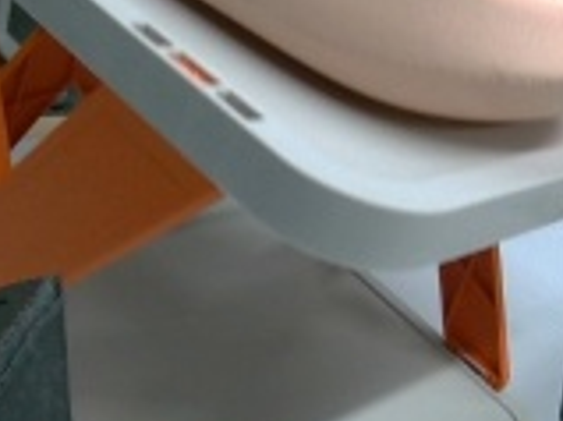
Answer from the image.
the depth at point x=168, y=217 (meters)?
0.150 meters
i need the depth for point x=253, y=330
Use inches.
13.3 inches
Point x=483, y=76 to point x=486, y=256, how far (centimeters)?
22.6 centimeters
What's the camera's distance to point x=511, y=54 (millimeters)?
143 millimeters
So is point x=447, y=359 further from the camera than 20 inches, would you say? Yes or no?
no
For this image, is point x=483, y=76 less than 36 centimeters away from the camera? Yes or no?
yes
